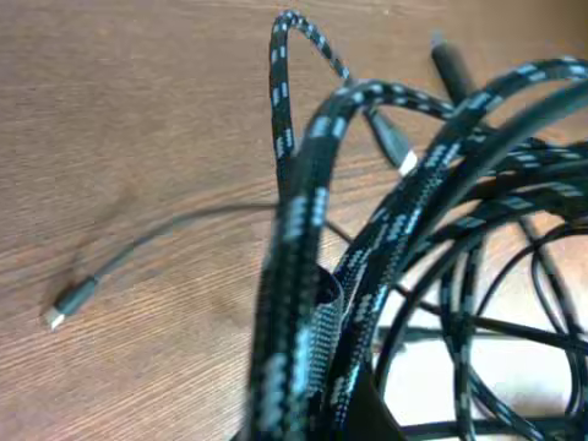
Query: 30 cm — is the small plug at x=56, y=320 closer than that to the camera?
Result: Yes.
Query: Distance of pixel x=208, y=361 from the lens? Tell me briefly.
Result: 24.3 cm, roughly.
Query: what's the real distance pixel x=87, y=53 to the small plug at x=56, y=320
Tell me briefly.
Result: Somewhere around 15.2 cm.
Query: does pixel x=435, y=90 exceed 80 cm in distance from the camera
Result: No.
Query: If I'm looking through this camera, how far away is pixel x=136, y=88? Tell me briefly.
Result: It's about 25.3 cm away.
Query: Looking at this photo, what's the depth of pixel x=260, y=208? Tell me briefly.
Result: Looks like 27.9 cm.
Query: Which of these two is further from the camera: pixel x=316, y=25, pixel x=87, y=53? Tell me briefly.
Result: Probably pixel x=316, y=25.
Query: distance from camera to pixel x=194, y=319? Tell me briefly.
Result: Roughly 24.4 cm.
